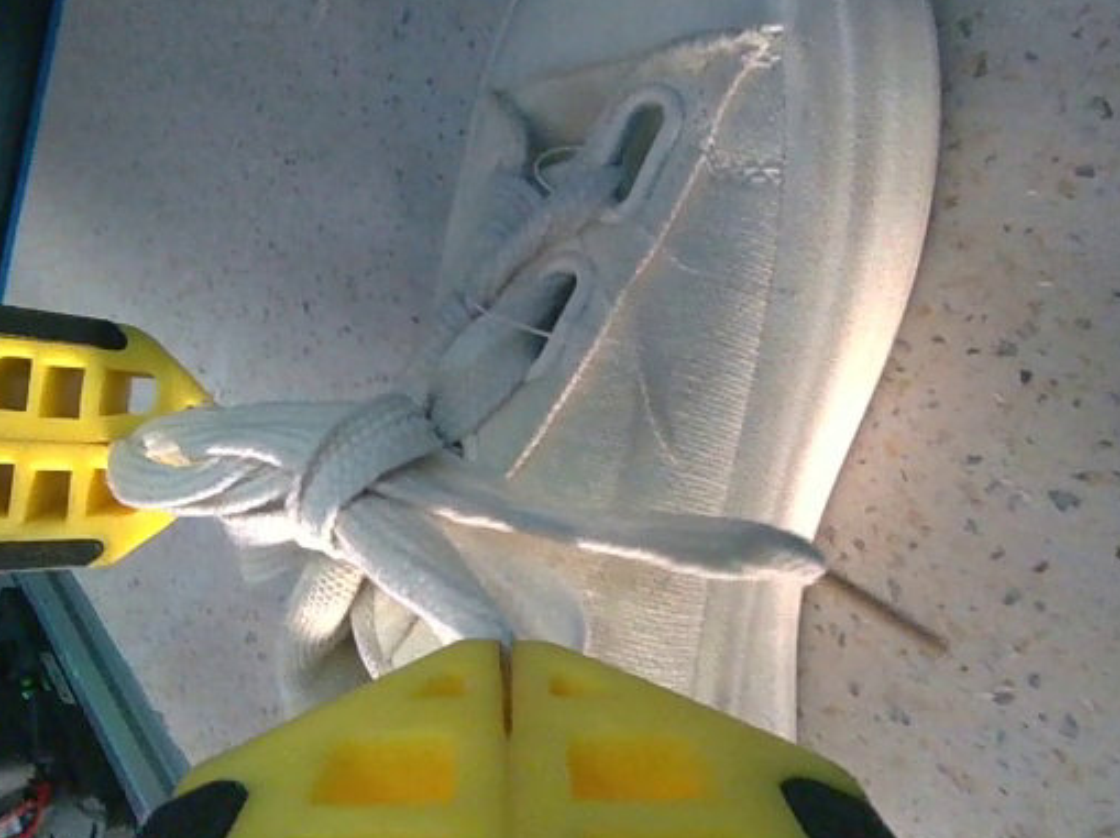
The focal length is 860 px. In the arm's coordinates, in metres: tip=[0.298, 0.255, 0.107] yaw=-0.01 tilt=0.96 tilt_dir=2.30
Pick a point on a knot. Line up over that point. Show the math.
Knot: pixel (386, 434)
Spot straight below the gripper: (871, 617)
Gap right in the image ≈ -0.035 m
Gap up in the image ≈ 0.032 m
Image right, in the arm's axes = (cos(yaw), sin(yaw)) = (cos(-0.01), sin(-0.01)) = (1.000, -0.010)
Image up, in the arm's axes = (-sin(yaw), cos(yaw)) = (0.010, 1.000)
Move = gap right × image right + gap up × image up = -0.035 × (1.000, -0.010) + 0.032 × (0.010, 1.000) = (-0.035, 0.032) m
Target = tip + move = (0.298, 0.255) + (-0.035, 0.032) = (0.263, 0.287) m
Length of the move = √((-0.035)² + 0.032²) = 0.047 m
Lined up before the move (within 0.02 m)? 0.047 ≥ 0.02, so no
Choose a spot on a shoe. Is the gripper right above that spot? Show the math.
Shoe: pixel (698, 181)
Spot straight below the gripper: (871, 617)
Gap right in the image ≈ -0.001 m
Gap up in the image ≈ 0.072 m
Image right, in the arm's axes = (cos(yaw), sin(yaw)) = (cos(-0.01), sin(-0.01)) = (1.000, -0.010)
Image up, in the arm's axes = (-sin(yaw), cos(yaw)) = (0.010, 1.000)
Move = gap right × image right + gap up × image up = -0.001 × (1.000, -0.010) + 0.072 × (0.010, 1.000) = (0.000, 0.072) m
Target = tip + move = (0.298, 0.255) + (0.000, 0.072) = (0.298, 0.327) m
Length of the move = √(0.000² + 0.072²) = 0.072 m
Lined up (within 0.02 m)? 0.072 ≥ 0.02, so no
